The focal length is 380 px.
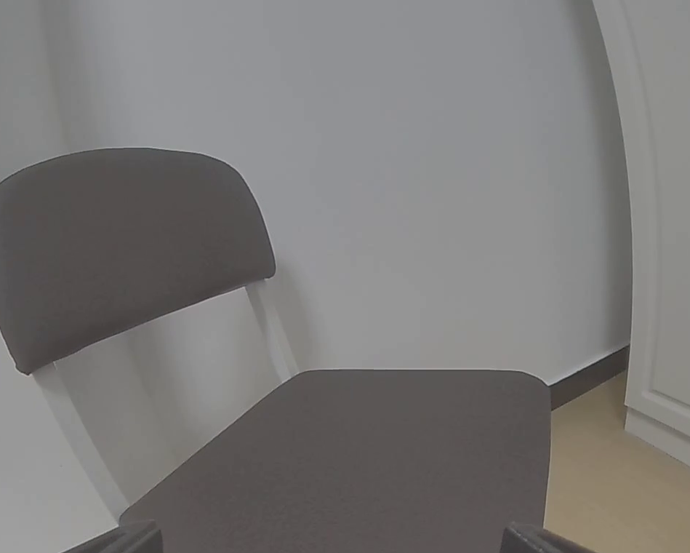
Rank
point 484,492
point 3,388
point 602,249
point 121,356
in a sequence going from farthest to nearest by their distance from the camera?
point 602,249
point 121,356
point 3,388
point 484,492

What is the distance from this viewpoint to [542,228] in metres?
0.900

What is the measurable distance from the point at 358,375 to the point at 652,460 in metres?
0.804

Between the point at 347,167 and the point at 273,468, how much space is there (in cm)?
57.3

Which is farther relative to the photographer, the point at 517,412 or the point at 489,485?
the point at 517,412

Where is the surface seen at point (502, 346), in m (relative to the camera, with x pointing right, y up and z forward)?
(0.398, -0.167, 0.900)

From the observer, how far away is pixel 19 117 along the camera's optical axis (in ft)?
1.330

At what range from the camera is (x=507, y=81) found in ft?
2.711

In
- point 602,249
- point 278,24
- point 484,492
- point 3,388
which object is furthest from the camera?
point 602,249

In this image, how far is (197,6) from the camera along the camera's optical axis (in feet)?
2.028

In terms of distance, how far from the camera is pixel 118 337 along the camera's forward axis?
0.593m

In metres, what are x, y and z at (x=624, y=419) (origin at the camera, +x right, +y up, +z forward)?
(0.797, -0.368, 0.864)

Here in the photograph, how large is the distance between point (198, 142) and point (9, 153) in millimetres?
333

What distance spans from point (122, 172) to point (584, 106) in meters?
1.099

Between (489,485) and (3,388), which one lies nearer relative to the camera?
(489,485)

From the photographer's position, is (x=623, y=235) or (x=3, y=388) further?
(x=623, y=235)

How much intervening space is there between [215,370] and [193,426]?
0.130m

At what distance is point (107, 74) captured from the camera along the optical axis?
0.584 metres

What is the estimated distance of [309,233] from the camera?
727mm

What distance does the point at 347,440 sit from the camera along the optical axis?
36.2cm

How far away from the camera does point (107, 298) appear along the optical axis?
0.339 meters

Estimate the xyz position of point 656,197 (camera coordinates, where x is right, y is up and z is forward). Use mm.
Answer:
(638, 187, 652)

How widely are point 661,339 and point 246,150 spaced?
953 mm
